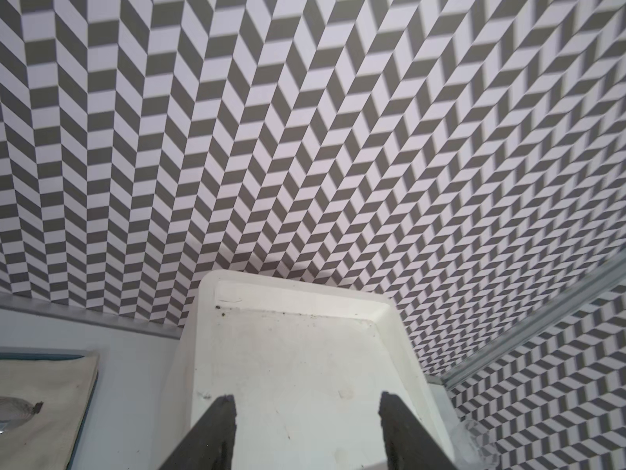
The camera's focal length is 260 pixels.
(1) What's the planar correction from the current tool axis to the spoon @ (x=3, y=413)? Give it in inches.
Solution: left: 13.8 in and down: 8.6 in
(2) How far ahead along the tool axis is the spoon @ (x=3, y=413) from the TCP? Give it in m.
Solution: 0.137 m
